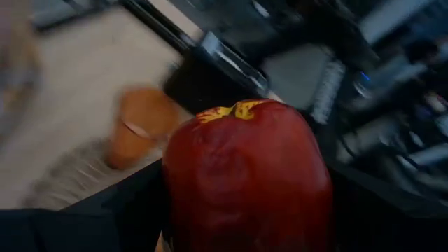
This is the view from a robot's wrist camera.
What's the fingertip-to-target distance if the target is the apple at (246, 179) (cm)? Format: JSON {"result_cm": 3.7}
